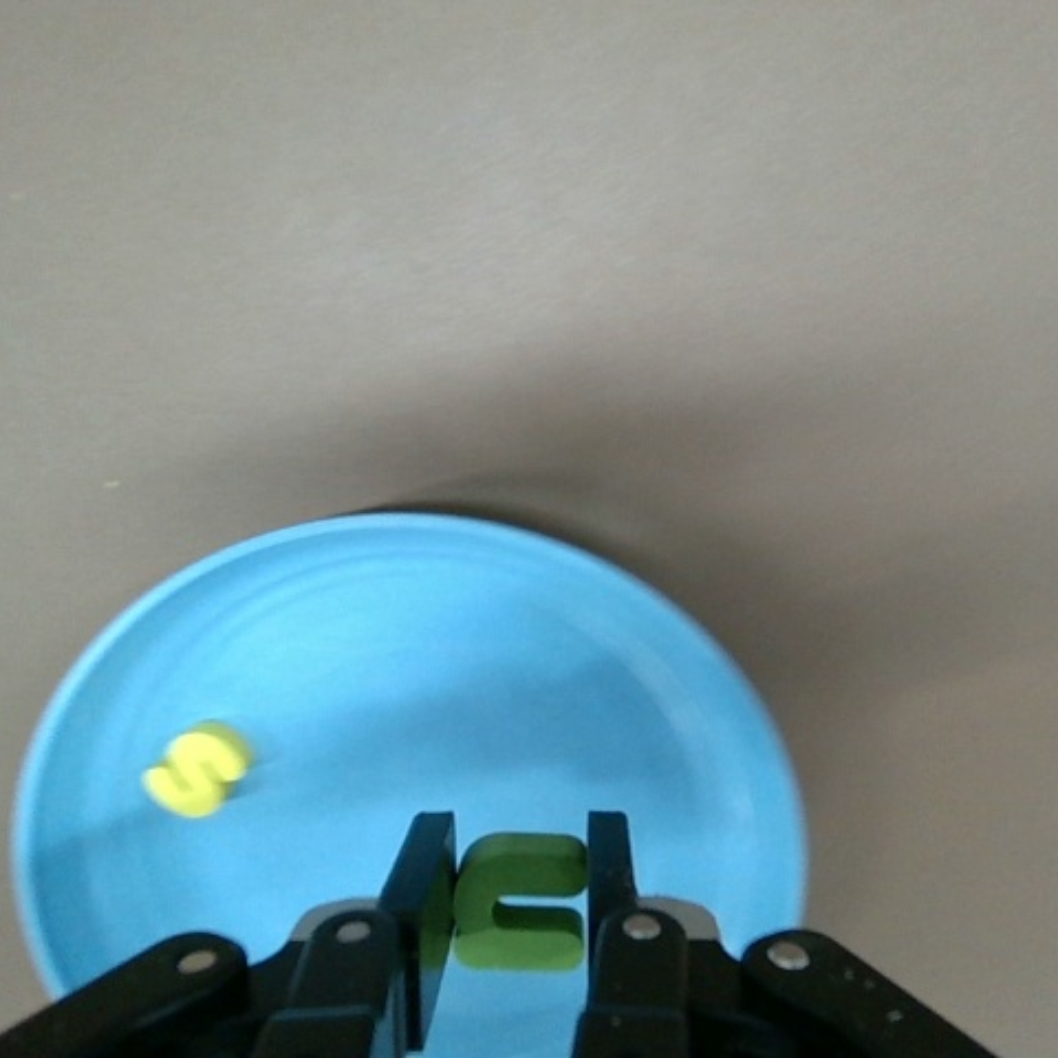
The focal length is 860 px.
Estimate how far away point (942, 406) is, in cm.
21.5
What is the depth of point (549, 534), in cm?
22.0
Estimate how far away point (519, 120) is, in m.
0.196
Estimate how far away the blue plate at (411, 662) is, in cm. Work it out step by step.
Physical span ≈ 17.9 cm
Edges: (25, 766), (766, 717)
Span in pixels = √((766 - 25)² + (766 - 717)²) = 743 px
Depth = focal length · physical span / span in pixels = 860 · 17.9 / 743 = 20.7 cm
